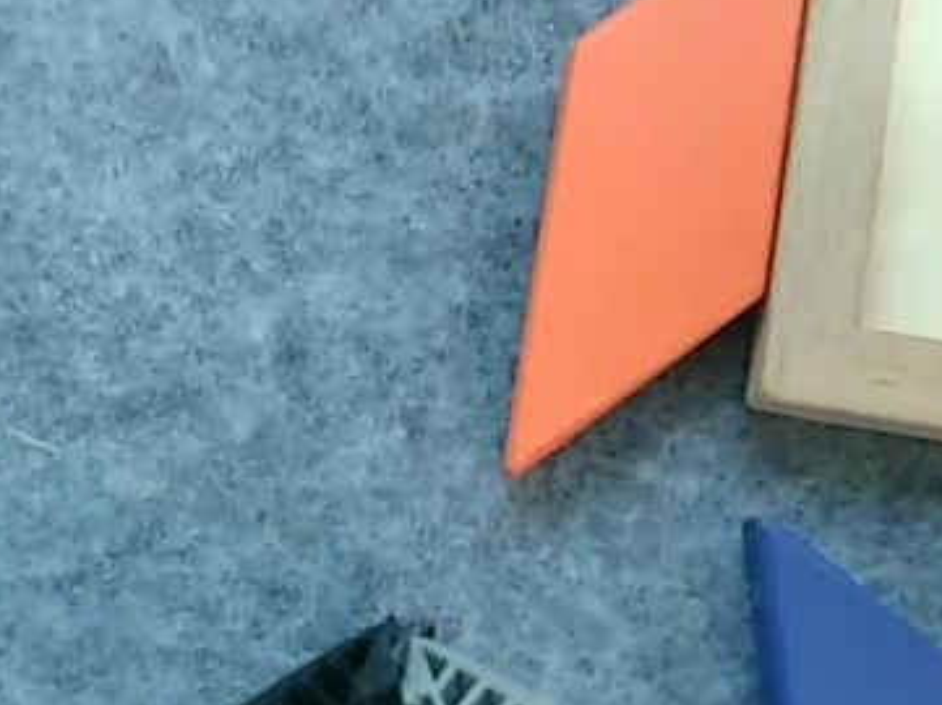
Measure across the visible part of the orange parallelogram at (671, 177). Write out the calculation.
Real size: about 2.4 cm
Opposite edges: (553, 159), (780, 194)
Size in the image = sqrt((780 - 553)^2 + (194 - 159)^2) = 230 px
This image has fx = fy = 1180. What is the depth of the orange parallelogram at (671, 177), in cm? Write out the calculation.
Depth = focal length * real size / size in the image = 1180 * 2.4 / 230 = 12.3 cm
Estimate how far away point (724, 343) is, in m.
0.133
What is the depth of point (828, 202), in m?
0.125
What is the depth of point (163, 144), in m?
0.136
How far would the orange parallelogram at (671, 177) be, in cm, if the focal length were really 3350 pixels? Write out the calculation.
Depth = focal length * real size / size in the image = 3350 * 2.4 / 230 = 35.0 cm
